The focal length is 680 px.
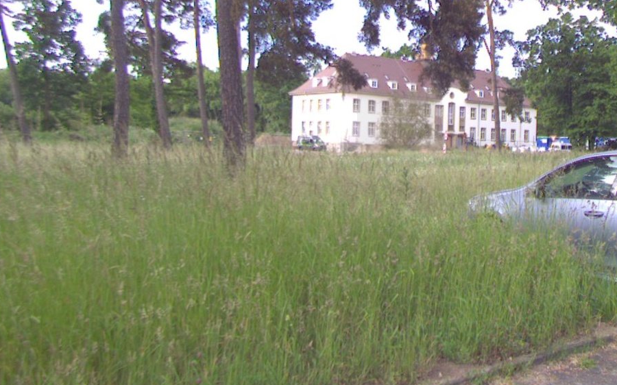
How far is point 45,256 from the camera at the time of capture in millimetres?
3988

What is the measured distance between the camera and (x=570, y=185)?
18.2ft

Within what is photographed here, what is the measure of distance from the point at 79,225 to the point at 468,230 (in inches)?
110

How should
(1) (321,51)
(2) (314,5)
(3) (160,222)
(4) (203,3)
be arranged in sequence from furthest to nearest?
(4) (203,3) > (2) (314,5) > (1) (321,51) > (3) (160,222)

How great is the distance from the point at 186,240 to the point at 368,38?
1023 cm

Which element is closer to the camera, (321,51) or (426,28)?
(426,28)

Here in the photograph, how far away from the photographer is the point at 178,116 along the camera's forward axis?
3281 inches

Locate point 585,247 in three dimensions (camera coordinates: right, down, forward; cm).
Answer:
(235, 46, 553)

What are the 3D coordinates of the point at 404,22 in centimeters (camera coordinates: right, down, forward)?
(190, -326, 1331)

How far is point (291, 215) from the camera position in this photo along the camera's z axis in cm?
463

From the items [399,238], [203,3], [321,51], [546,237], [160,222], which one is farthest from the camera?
[203,3]

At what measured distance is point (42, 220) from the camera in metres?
4.14

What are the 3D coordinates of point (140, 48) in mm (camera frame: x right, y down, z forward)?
(-12961, -10949, 56312)

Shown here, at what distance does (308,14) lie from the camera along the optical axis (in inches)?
534

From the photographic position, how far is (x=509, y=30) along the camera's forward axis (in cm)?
6145

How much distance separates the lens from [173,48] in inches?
2182

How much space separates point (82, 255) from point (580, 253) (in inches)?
170

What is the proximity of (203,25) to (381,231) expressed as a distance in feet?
161

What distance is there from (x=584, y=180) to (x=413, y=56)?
6.92 metres

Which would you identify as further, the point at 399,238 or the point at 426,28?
the point at 426,28

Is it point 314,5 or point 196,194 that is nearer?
point 196,194

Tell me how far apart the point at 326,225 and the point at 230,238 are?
973 mm

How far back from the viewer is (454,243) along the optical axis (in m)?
5.47
